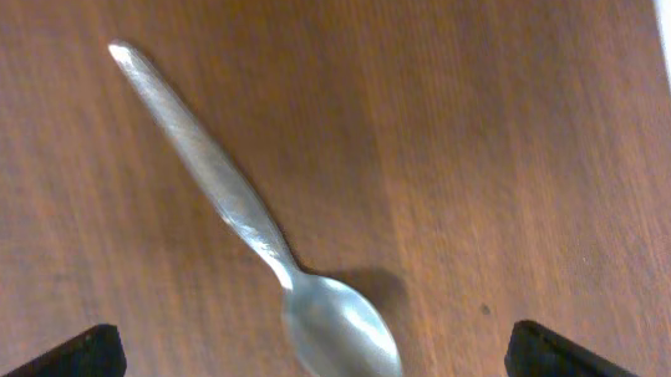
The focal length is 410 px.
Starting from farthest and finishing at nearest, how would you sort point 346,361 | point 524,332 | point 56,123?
point 346,361 → point 56,123 → point 524,332

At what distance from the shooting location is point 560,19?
0.174 metres

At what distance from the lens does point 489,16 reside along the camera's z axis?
0.163m

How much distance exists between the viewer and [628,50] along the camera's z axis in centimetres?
18.4

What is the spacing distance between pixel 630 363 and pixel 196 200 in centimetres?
19.4

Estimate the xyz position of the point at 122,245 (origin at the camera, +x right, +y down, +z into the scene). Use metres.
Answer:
(-0.064, 0.017, 0.118)

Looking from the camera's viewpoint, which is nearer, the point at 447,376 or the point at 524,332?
the point at 524,332

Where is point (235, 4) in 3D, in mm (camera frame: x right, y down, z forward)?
(-33, -60, 132)

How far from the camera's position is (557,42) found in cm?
17.3

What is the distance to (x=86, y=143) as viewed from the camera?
11.6 cm

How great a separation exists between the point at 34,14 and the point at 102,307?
8.8 cm

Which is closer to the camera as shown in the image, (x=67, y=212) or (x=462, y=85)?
(x=67, y=212)

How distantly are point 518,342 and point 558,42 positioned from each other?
0.135 meters

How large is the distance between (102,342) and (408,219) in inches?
4.00

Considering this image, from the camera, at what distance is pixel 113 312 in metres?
0.117

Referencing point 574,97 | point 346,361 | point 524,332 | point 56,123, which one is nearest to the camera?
point 524,332

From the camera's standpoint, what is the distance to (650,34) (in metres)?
0.187

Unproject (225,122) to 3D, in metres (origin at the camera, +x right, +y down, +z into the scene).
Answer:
(-0.035, -0.021, 0.129)

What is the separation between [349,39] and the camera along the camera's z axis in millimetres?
143

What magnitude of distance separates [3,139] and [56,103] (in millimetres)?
17

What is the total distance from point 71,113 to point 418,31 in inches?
4.72

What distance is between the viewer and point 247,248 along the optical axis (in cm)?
12.9
